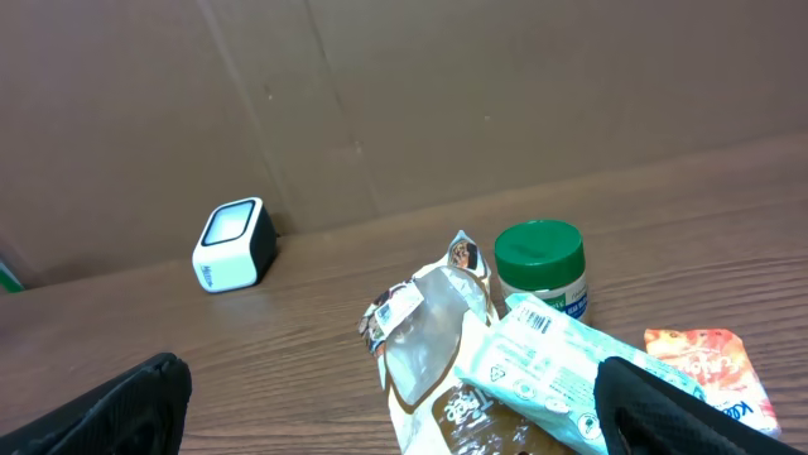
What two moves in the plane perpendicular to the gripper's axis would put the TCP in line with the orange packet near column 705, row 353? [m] right 0.190 and down 0.107
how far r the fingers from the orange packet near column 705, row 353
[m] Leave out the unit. 0.253
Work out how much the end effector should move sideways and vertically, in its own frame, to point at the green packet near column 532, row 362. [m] right 0.078 and down 0.104
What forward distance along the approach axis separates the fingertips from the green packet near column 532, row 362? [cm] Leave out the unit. 11.7
